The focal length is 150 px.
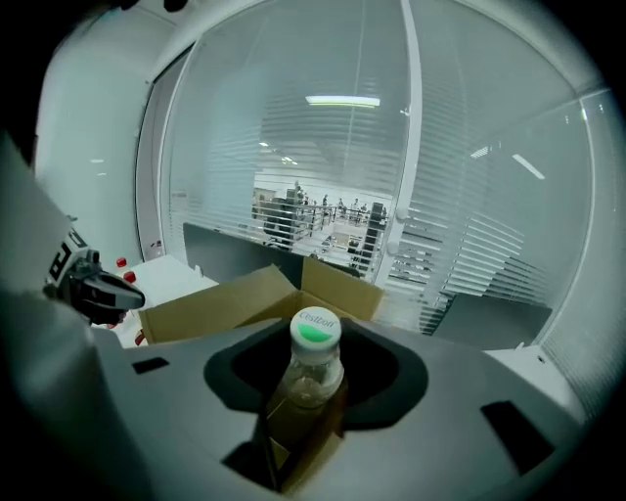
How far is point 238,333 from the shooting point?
2.61 inches

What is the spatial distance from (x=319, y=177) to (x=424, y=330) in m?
0.629

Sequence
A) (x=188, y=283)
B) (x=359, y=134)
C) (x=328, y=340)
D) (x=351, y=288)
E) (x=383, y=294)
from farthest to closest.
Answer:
(x=188, y=283), (x=359, y=134), (x=351, y=288), (x=383, y=294), (x=328, y=340)

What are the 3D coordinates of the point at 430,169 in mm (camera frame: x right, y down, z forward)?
(307, -198, 303)

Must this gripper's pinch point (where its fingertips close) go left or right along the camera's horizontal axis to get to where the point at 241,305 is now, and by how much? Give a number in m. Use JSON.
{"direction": "left", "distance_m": 0.127}

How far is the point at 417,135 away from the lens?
28.0cm

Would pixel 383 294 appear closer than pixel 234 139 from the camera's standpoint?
Yes

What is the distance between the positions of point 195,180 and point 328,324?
2.837 feet

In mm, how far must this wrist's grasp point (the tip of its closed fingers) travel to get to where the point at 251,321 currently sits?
187

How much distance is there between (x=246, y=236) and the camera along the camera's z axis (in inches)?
22.27

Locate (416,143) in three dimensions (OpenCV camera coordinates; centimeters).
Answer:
(26.0, -25.9, 28.7)

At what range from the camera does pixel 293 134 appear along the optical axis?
16.09 inches

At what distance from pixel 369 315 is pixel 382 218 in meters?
0.271

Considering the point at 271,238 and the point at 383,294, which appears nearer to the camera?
the point at 383,294

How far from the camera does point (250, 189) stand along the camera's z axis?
20.31 inches

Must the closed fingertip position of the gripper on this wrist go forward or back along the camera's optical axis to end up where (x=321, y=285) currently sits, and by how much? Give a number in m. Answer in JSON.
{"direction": "forward", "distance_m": 0.196}

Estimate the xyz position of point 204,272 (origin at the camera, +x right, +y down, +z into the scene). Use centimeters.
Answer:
(-52.2, 13.1, 60.5)

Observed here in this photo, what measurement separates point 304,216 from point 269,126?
34.9 centimetres

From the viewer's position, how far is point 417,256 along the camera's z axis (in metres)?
0.367

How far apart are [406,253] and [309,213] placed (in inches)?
12.38

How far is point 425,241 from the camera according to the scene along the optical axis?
1.151ft

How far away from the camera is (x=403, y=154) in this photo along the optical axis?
0.320 meters

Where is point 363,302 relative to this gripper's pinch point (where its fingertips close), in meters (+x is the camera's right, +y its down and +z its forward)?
(0.099, 0.055, 0.151)

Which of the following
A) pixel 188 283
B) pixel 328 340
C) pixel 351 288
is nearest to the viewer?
pixel 328 340

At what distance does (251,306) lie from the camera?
0.254 meters

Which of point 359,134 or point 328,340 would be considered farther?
point 359,134

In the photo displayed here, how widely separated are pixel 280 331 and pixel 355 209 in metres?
0.397
